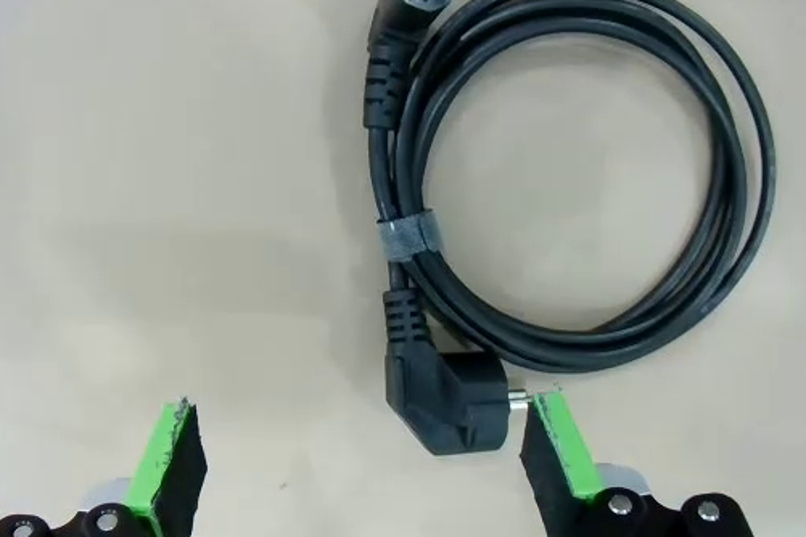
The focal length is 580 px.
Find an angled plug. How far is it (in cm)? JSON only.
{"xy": [451, 409], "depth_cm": 18.9}
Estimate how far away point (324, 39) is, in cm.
19.7
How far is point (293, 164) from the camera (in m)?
0.20
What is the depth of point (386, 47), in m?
0.18
